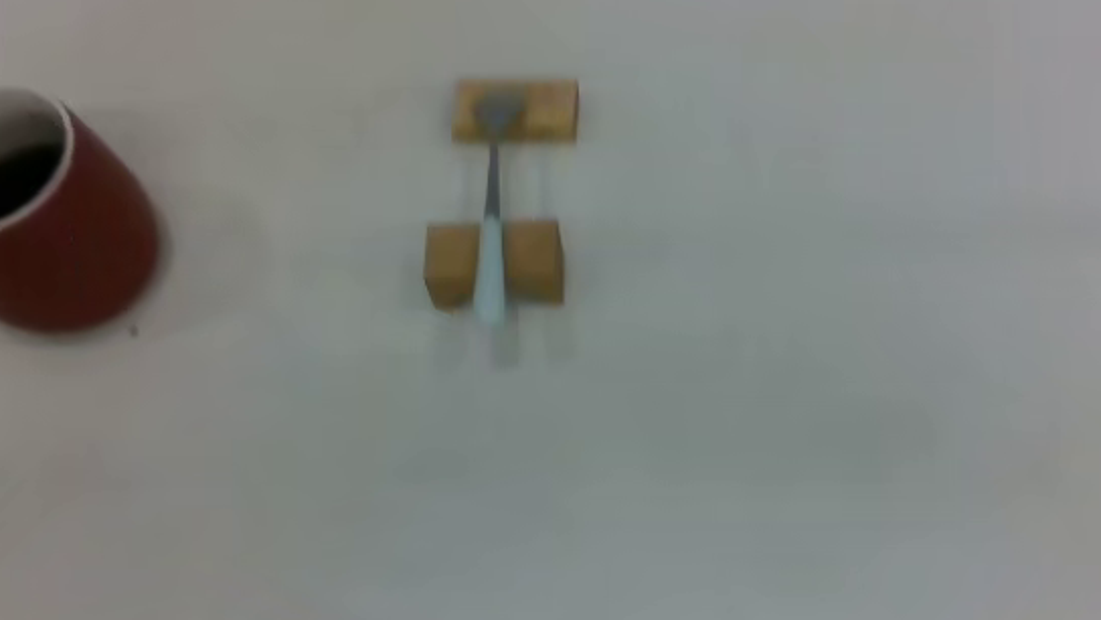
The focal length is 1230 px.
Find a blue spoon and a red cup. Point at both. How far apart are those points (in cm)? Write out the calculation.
Blue spoon: at (490, 217), depth ≈ 54.5 cm
Red cup: at (49, 217), depth ≈ 50.6 cm
Offset in the image plane ≈ 17.7 cm
Depth offset = 54.5 − 50.6 = 3.9 cm
Total distance = √(offset in the image plane² + depth offset²) = √(17.7² + 3.9²) = 18.1 cm
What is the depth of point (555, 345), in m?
0.549
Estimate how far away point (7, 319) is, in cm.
55.5
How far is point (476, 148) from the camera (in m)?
0.594
